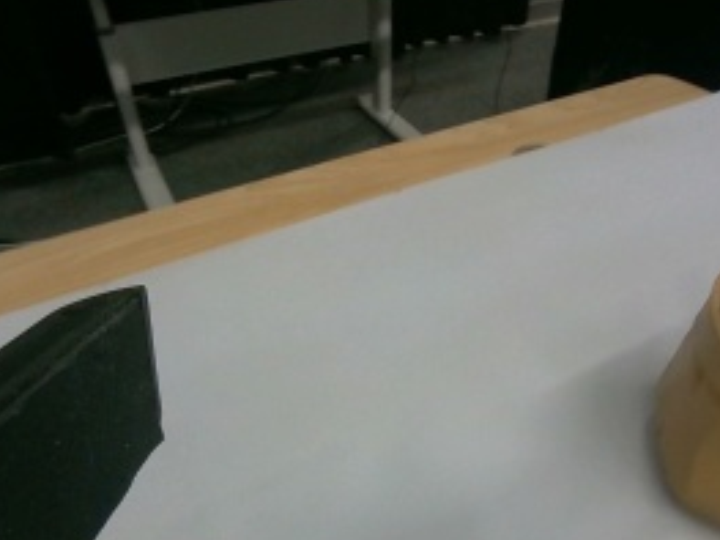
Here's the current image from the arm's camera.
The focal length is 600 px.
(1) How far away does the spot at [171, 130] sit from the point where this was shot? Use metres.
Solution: 1.995
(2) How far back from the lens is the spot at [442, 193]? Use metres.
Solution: 0.423
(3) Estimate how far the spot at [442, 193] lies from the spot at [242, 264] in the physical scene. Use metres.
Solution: 0.151
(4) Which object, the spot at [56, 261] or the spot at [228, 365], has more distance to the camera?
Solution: spot at [56, 261]
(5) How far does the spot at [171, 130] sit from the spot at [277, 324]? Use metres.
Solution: 1.832
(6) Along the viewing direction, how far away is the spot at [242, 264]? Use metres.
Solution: 0.365
